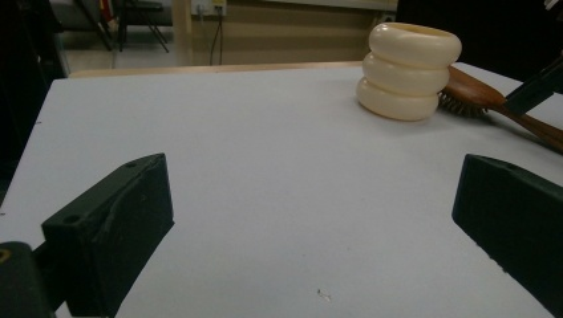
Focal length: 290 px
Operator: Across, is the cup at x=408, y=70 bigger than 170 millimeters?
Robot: no
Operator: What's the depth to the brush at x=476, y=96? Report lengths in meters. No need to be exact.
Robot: about 0.37 meters
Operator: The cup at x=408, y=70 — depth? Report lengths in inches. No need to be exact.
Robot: about 13 inches
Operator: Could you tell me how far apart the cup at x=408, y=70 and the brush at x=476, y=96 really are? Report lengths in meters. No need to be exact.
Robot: about 0.12 meters
